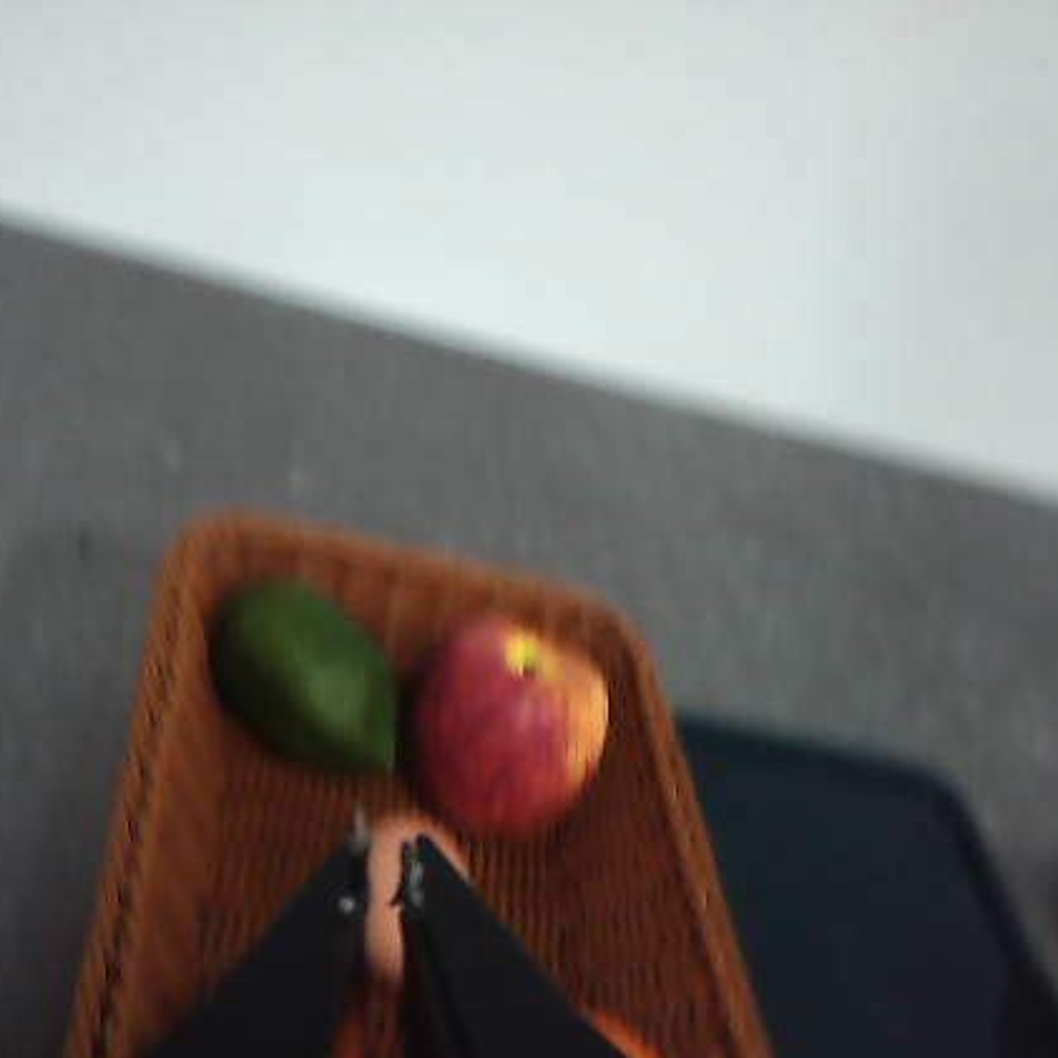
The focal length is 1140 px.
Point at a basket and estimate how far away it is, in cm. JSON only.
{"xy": [202, 855], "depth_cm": 37.9}
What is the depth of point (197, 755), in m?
0.386
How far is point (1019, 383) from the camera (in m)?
0.795
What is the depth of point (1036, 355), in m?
0.780
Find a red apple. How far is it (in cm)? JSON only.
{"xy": [513, 722], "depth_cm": 38.8}
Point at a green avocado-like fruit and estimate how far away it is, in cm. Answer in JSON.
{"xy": [307, 672], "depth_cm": 39.9}
